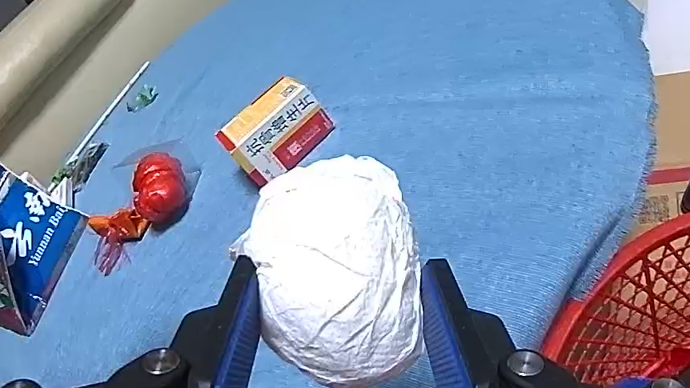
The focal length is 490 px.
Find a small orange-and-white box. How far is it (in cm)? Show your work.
Pixel: (272, 135)
Edge pixels: (237, 163), (315, 99)
Size in the image = √((315 − 237)² + (163 − 99)²) = 101 px
Real size ≈ 8.1 cm
Distance from the camera = focal length × real size ÷ size in the image = 490 × 8.1 ÷ 101 = 39.3 cm
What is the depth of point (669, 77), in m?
0.461
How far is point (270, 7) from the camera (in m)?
0.754
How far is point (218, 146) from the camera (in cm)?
50.9
